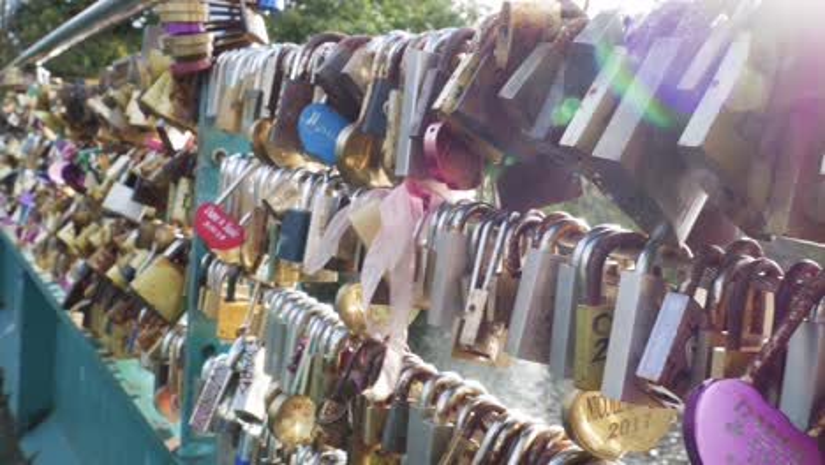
From the viewpoint of this photo, the pink ribbon @ [397, 272] is 30.3 inches away.
From the viewpoint of this photo, the blue padlock @ [297, 226] is 36.1 inches away.
From the viewpoint of this photo, the padlock shackle @ [743, 296] is 23.5 inches away.
From the viewpoint of this photo, the gold padlock @ [164, 282] is 51.6 inches away.
From the viewpoint of this photo, the dangling lock @ [635, 323] is 23.8 inches away.
